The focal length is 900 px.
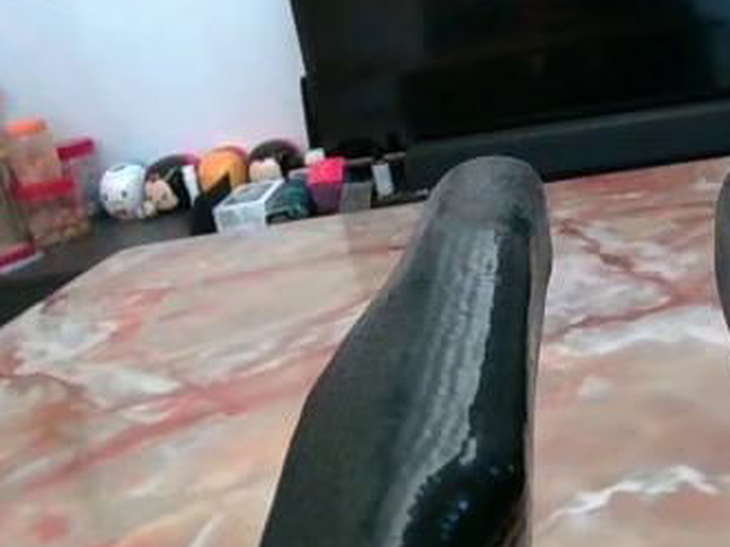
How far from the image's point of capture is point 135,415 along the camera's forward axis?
56.2 centimetres

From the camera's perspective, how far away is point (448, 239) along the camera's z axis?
0.077 meters

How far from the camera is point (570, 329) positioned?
0.525 m

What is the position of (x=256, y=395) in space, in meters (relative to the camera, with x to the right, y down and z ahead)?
(-0.062, 0.071, 0.548)

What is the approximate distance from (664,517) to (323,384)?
1.015 ft

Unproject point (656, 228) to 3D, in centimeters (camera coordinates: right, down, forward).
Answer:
(22.2, -3.5, 65.8)

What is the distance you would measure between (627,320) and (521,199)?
453mm

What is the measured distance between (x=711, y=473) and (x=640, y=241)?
1.006 ft

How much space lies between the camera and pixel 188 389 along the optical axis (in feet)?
1.907

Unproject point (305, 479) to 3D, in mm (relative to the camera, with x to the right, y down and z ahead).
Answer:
(-4, 14, 65)

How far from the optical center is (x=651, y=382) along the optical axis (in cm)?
44.2

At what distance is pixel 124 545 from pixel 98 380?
22.5 centimetres

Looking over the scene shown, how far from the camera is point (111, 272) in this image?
92.0 cm

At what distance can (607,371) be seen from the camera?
1.522 feet

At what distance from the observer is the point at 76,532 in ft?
1.479

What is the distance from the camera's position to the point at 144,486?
475 mm

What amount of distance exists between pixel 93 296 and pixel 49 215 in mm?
986
